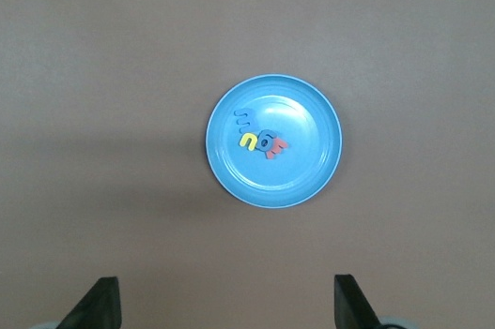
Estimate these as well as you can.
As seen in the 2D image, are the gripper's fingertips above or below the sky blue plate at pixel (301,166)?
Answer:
below
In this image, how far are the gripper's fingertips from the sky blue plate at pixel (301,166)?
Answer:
397 millimetres
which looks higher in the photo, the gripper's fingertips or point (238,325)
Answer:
the gripper's fingertips
